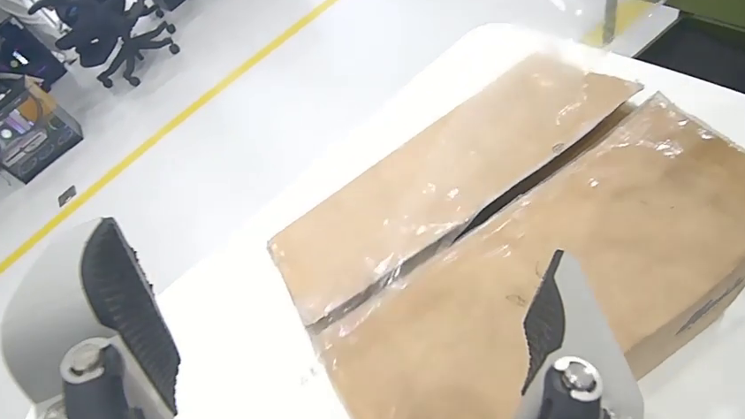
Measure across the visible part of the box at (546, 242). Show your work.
True size ≈ 30.7 cm
Edges: (336, 389), (710, 130)
Apparent size = √((710 − 336)² + (389 − 130)²) = 455 px
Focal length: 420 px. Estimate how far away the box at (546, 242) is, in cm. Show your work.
Depth = focal length × true size / apparent size = 420 × 30.7 / 455 = 28.3 cm
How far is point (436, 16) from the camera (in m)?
1.91
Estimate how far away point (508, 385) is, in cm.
24.6
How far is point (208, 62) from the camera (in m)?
2.56
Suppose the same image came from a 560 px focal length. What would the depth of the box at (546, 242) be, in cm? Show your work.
Depth = focal length × true size / apparent size = 560 × 30.7 / 455 = 37.8 cm
